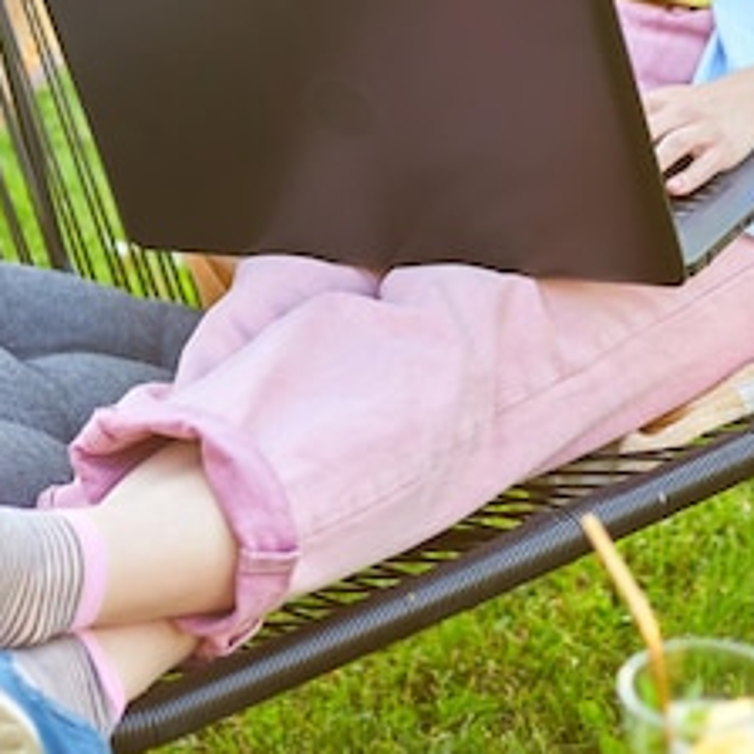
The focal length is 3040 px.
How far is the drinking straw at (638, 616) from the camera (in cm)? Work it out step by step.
Opposite edges: (588, 515), (670, 703)
Physical span: about 10.8 cm
Apparent span = sqrt((670 - 588)^2 + (703 - 515)^2) = 205 px
Distance = focal length * physical span / apparent span = 3040 * 10.8 / 205 = 160.2 cm
